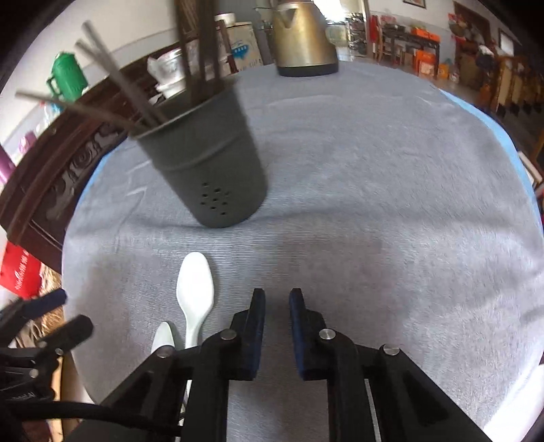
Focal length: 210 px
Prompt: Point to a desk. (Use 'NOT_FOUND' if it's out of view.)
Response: (390, 203)

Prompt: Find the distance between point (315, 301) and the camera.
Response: roughly 12.9 cm

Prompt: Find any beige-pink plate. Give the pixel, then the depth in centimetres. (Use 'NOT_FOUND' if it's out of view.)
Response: NOT_FOUND

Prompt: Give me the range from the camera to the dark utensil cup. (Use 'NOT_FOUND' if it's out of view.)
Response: roughly 11.4 cm

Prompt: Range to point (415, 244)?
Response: roughly 13.2 cm

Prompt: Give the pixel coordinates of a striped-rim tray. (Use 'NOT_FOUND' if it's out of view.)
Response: NOT_FOUND

